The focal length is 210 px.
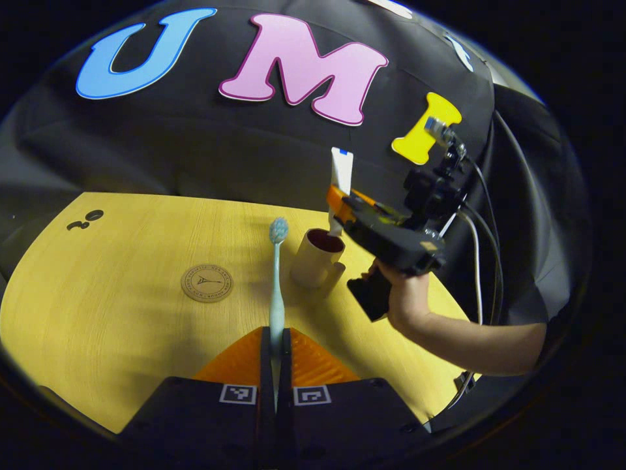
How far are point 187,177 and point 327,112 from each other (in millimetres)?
409

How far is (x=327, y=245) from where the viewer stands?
0.41 metres

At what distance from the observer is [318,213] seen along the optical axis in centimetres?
69.5

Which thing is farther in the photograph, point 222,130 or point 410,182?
point 222,130

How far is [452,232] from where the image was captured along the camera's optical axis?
79.4 cm

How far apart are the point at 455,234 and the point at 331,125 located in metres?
0.74

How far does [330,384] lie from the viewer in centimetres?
7.0

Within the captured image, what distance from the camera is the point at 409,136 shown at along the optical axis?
21.41 inches

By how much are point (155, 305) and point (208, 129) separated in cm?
42.0

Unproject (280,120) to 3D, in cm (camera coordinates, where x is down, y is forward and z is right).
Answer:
(-30.7, 42.0, -6.4)

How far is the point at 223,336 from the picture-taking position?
23.9 cm

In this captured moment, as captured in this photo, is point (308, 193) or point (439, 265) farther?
point (308, 193)

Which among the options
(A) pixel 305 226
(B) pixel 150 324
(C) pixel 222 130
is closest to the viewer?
(B) pixel 150 324

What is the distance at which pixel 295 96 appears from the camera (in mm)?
378

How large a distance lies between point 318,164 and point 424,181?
34.6cm

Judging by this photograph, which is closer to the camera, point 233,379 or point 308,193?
point 233,379

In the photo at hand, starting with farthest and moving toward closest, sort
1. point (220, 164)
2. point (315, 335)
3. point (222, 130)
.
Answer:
point (220, 164), point (222, 130), point (315, 335)

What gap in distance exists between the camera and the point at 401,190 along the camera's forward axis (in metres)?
0.70

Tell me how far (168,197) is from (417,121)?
80.6 centimetres

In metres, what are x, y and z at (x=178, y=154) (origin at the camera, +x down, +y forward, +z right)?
(-0.226, 0.391, -0.311)

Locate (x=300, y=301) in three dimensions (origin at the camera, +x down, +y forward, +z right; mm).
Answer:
(132, 348, -19)

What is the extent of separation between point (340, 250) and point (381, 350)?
0.22m

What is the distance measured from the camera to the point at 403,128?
0.52m
